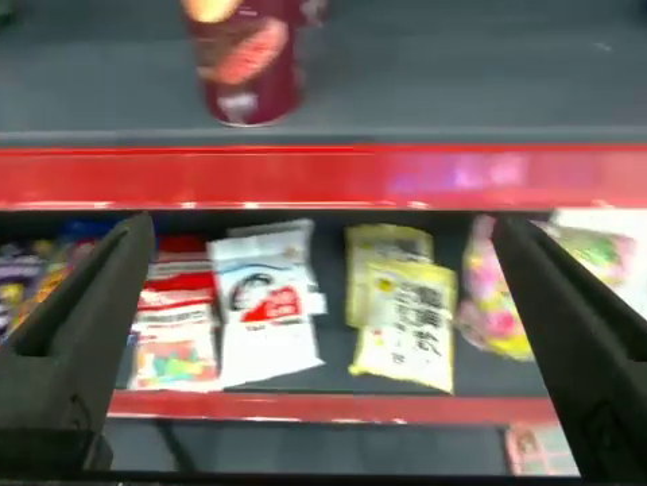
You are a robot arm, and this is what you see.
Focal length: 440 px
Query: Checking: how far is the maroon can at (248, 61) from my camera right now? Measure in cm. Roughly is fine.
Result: 23 centimetres.
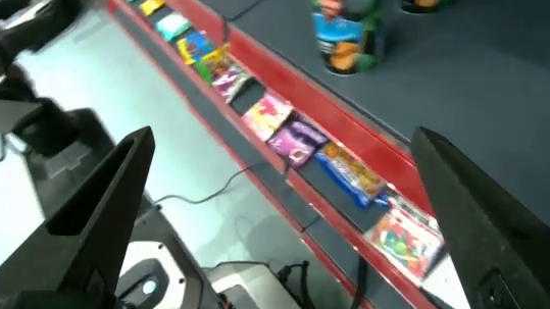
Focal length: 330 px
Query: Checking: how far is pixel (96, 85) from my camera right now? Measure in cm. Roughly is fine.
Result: 202 centimetres.
